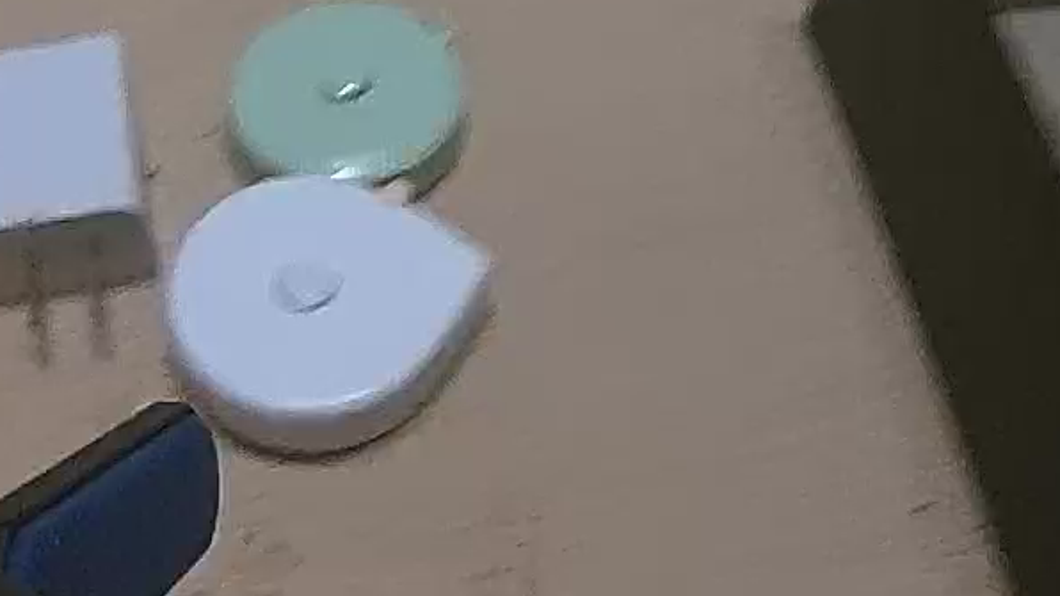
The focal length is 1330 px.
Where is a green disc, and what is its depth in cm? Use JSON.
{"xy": [337, 88], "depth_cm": 26.5}
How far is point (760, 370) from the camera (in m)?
0.252
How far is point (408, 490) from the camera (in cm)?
22.7
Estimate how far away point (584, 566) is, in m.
0.222
